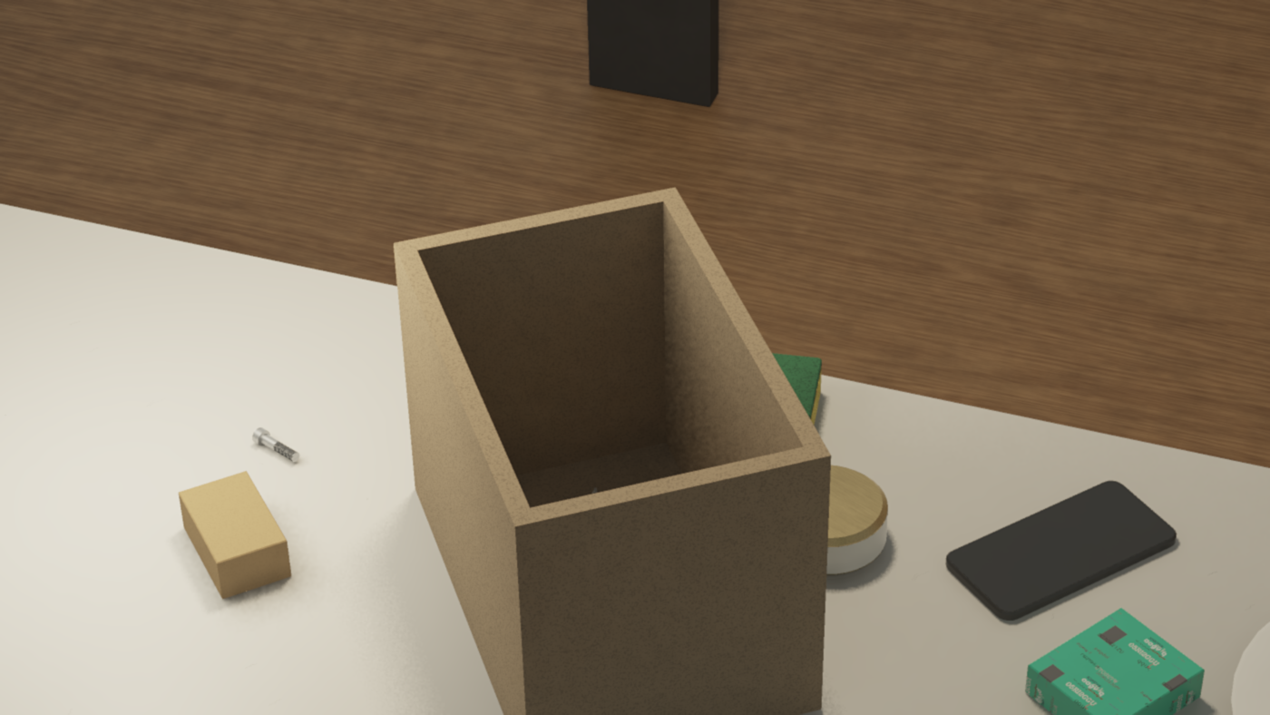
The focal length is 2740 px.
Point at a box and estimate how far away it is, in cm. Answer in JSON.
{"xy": [1115, 672], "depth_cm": 178.8}
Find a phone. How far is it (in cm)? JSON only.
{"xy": [1059, 550], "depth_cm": 190.7}
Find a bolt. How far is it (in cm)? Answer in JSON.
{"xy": [274, 444], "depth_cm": 200.8}
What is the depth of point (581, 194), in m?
3.714
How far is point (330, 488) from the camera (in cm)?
198.3
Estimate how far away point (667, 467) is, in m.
1.991
